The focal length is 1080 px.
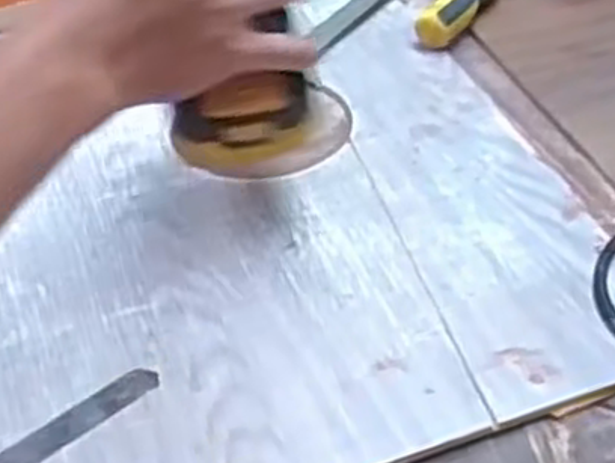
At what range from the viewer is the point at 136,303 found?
587mm

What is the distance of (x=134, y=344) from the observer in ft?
1.851

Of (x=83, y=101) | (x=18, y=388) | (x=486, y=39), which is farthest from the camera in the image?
(x=486, y=39)

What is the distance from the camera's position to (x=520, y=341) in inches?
21.48

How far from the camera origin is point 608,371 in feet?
1.704

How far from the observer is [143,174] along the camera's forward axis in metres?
0.671

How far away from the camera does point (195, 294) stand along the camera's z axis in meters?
0.588

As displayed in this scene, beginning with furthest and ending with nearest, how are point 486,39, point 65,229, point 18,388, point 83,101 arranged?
point 486,39 → point 65,229 → point 18,388 → point 83,101

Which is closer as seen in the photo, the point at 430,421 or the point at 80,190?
the point at 430,421

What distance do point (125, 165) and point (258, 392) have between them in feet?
0.692

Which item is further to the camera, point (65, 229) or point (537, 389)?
point (65, 229)

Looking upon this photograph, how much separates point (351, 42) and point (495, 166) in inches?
6.72

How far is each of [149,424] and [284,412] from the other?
0.064m

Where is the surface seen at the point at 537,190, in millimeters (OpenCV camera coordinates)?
(138, -24, 642)

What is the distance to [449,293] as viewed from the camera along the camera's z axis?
1.887 feet

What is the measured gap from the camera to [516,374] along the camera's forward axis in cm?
52.9

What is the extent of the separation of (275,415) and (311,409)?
0.018 m

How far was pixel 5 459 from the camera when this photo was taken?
0.512 m

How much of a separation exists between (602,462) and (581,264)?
0.129 meters

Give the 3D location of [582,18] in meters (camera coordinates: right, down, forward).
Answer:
(0.201, -0.155, 0.779)

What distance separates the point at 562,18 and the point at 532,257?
0.264m

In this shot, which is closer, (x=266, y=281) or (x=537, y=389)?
(x=537, y=389)

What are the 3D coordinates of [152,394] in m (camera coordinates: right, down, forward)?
(-0.075, 0.080, 0.535)
